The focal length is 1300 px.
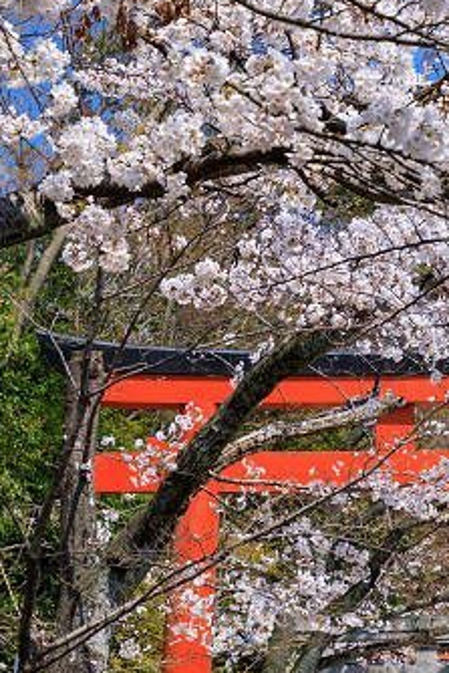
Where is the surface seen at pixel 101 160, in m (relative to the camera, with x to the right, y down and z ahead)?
(-0.39, -0.56, 4.16)

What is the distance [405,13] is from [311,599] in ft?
19.9

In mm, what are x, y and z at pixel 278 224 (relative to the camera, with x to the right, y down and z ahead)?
(311, -639, 7451)

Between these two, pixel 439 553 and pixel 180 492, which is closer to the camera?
pixel 180 492

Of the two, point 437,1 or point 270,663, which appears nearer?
point 437,1

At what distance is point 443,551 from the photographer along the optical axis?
16801 millimetres

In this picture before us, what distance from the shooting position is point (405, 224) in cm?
645

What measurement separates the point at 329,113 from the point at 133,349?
5191 millimetres

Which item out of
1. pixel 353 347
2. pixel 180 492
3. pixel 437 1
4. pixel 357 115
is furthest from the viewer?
pixel 353 347

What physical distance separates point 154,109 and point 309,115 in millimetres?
3201

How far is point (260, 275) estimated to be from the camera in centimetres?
779

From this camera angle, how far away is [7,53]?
439 cm

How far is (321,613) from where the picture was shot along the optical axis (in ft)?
40.1

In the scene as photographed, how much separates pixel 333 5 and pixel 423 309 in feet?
11.0

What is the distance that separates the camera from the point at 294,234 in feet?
24.1

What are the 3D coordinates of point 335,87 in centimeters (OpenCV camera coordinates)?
(40, -91, 470)

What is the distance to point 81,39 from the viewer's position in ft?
17.2

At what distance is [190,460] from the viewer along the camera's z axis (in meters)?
6.62

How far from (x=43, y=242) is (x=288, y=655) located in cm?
664

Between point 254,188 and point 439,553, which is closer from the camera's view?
point 254,188

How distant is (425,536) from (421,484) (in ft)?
16.2

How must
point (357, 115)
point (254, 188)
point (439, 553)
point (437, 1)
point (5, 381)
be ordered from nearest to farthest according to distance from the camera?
point (437, 1) → point (357, 115) → point (254, 188) → point (5, 381) → point (439, 553)

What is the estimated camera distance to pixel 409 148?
3376mm
